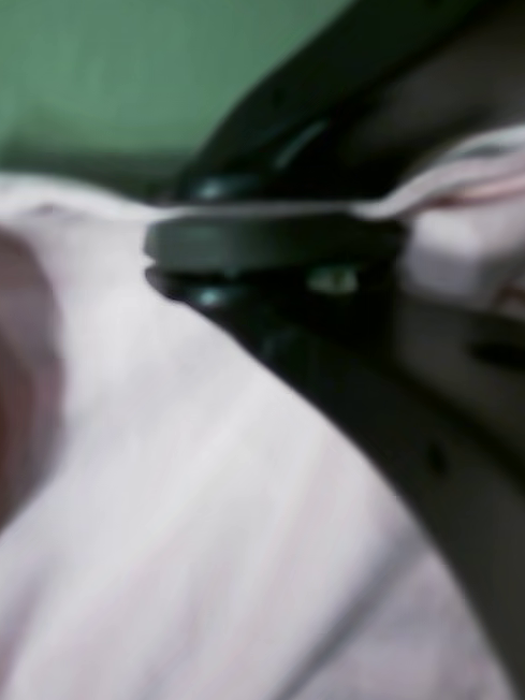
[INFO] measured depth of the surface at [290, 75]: 74 mm
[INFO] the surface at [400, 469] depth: 69 mm
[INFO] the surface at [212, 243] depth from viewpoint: 94 mm
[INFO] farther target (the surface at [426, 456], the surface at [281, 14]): the surface at [281, 14]
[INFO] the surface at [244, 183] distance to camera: 90 mm
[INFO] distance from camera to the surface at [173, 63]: 98 mm
